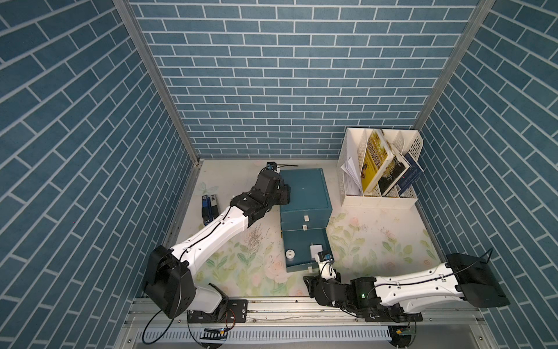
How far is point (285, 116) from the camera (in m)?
1.058
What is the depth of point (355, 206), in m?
1.020
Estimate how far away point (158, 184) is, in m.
0.921
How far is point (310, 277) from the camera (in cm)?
69.1
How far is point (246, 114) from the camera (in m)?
1.053
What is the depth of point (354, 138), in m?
1.022
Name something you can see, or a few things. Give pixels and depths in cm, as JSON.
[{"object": "black Moon and Sixpence book", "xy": [394, 171], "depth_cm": 97.5}, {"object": "yellow book", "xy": [379, 154], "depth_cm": 93.4}, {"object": "white vent grille", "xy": [167, 335], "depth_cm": 71.2}, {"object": "blue stapler", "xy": [206, 202], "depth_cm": 102.0}, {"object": "white paper stack", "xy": [348, 166], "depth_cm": 85.4}, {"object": "dark blue book", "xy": [415, 169], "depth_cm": 97.5}]
